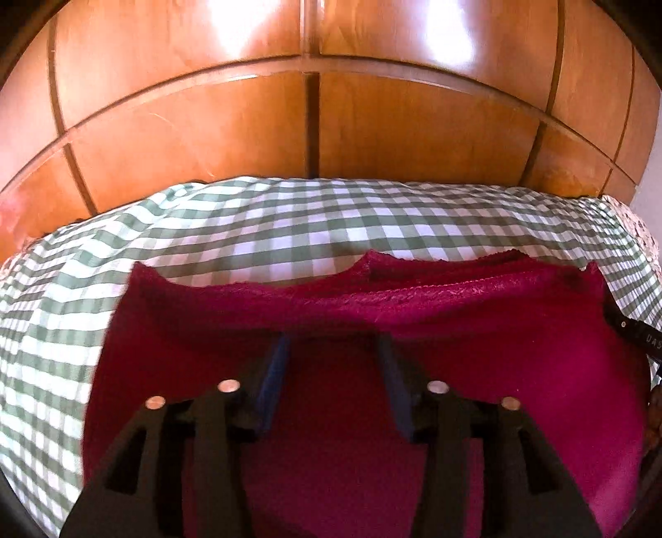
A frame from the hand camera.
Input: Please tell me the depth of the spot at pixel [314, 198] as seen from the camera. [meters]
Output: around 0.263 m
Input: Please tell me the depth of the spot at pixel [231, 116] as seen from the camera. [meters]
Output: around 0.271 m
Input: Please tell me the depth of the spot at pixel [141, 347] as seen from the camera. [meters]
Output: around 0.110 m
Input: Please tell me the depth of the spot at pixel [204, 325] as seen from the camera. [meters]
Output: around 0.124 m
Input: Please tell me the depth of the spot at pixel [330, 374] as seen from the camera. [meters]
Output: around 0.112 m
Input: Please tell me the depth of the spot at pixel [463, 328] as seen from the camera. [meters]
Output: around 0.127 m
